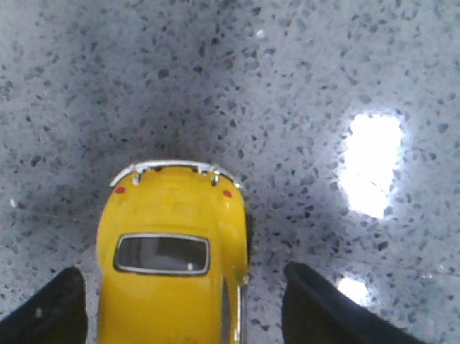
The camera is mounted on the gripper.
Question: Which one, up or down in the camera frame, makes the tool point straight at the yellow beetle?
Answer: Up.

